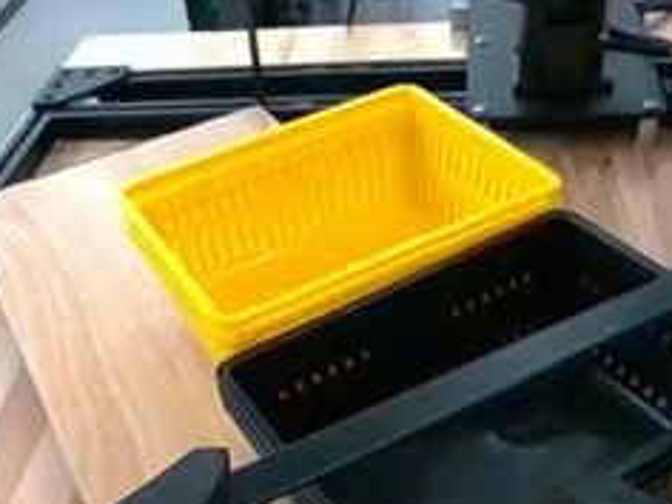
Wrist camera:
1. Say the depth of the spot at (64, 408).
approximately 39 centimetres
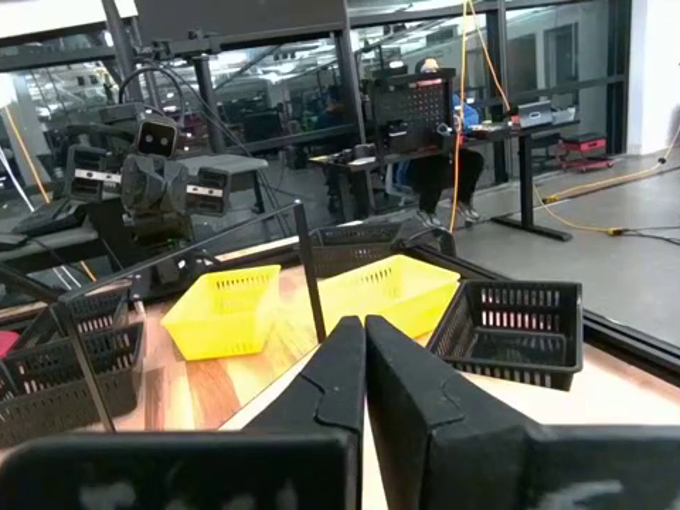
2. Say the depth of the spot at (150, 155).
approximately 55 centimetres
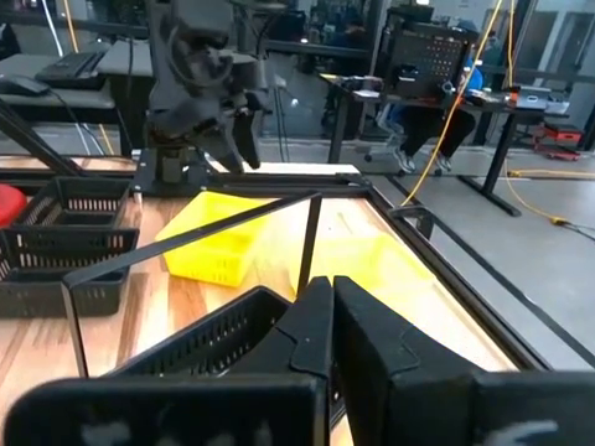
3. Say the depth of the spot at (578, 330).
approximately 206 centimetres
